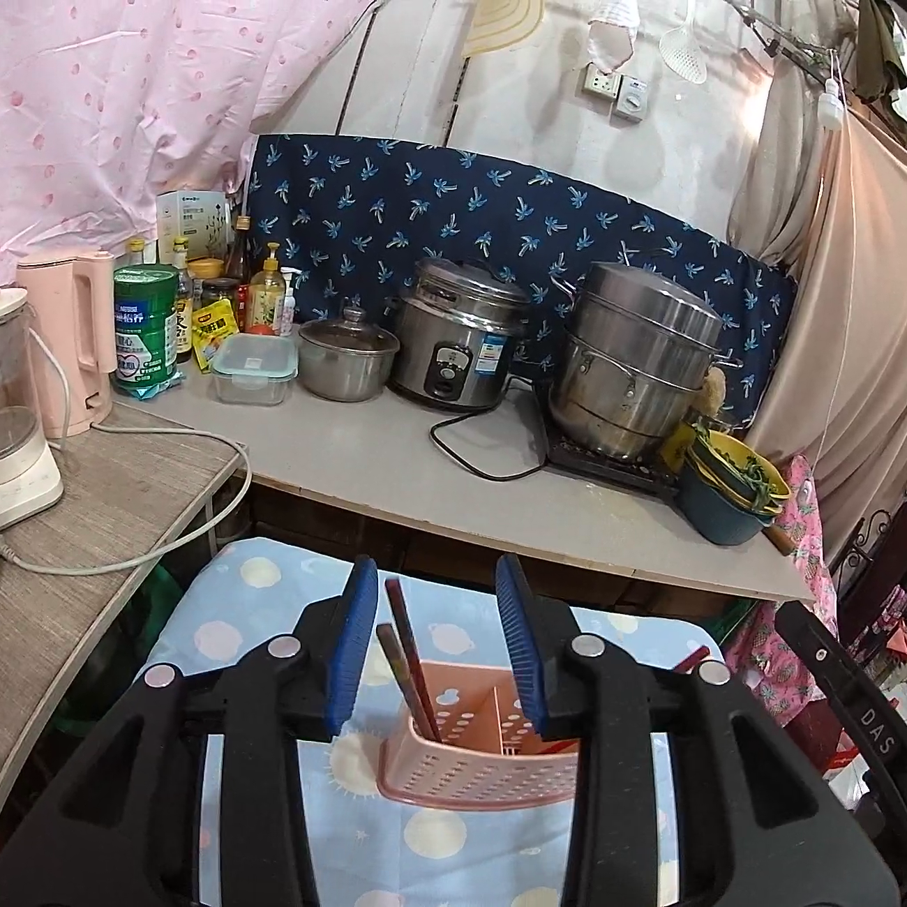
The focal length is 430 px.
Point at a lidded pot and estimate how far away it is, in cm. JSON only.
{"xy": [347, 356], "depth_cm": 71.5}
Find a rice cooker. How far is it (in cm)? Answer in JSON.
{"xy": [459, 335], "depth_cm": 73.7}
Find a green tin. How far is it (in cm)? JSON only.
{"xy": [145, 325], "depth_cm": 53.8}
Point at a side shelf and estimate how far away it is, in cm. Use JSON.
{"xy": [107, 503], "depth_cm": 37.0}
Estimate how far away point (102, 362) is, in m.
0.41
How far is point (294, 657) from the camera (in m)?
0.07
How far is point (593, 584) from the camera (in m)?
0.72
